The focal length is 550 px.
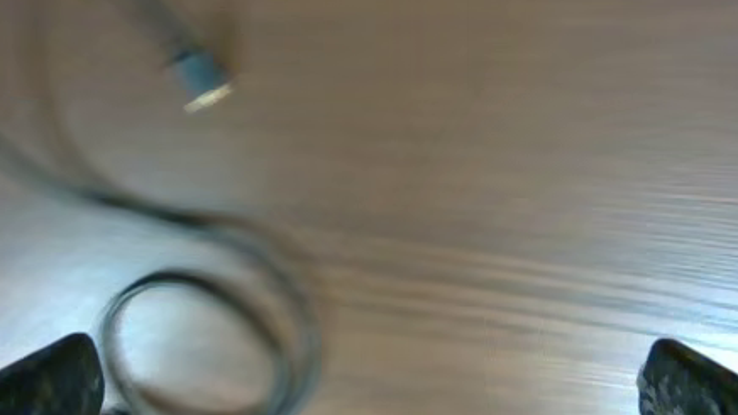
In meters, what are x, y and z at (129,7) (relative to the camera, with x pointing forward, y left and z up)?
(0.254, 0.113, 0.095)

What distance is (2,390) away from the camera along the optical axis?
0.07m

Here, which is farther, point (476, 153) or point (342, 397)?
point (342, 397)

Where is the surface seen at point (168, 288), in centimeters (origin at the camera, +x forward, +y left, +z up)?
(29.9, 10.8, -4.4)

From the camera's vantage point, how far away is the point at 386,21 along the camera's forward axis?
0.759 ft

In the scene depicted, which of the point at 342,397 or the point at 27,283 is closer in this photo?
the point at 342,397

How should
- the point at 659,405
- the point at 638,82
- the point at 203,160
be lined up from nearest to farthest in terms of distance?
the point at 659,405 < the point at 638,82 < the point at 203,160

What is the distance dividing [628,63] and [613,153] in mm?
37

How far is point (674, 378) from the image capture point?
0.09 meters

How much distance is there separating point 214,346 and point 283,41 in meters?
0.17

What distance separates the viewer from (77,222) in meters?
0.30

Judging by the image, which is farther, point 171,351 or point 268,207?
point 171,351

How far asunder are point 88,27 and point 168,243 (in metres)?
0.11

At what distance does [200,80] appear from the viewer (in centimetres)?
25.7

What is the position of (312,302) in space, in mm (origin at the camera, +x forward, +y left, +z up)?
(282, 29, -48)

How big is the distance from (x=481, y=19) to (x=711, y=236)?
0.13 metres

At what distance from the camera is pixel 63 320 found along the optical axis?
0.32 metres

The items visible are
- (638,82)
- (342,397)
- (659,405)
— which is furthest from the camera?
(342,397)

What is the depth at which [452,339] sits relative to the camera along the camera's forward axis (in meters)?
0.27

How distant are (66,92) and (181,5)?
80 millimetres

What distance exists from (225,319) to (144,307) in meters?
0.05

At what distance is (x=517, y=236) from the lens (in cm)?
24.9

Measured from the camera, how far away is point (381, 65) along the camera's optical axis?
238 mm
